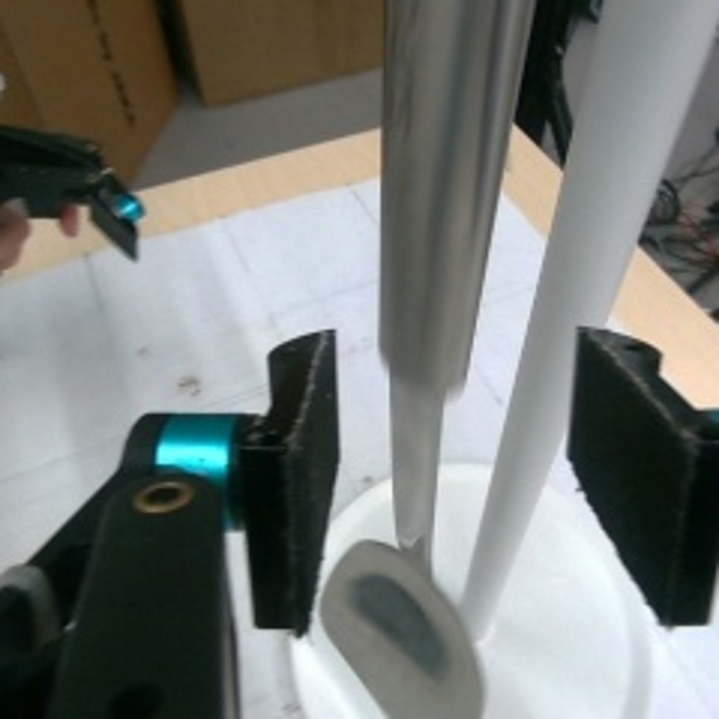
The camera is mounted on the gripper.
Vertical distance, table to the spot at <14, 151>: 18.9 cm.
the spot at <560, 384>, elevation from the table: 25.8 cm.
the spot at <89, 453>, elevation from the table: 0.0 cm.
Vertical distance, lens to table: 39.8 cm.
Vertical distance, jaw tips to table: 30.6 cm.
